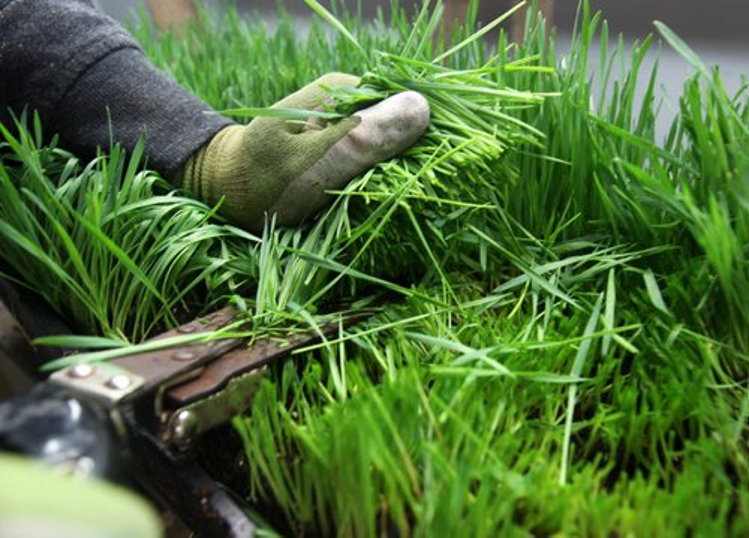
Between the tan work glove located at (300, 155) and the spot at (131, 101), the distance is 0.14 m.
The tan work glove located at (300, 155) appears at a camera distance of 0.63 m.
The distance from the camera to the spot at (5, 349) is 0.53 m.
Looking through the camera, the spot at (131, 101) is about 0.67 m away.
Relative to the camera, the spot at (210, 399) sits at a depth of 0.51 m.
The distance from the camera to the spot at (149, 111) is 0.67 m.
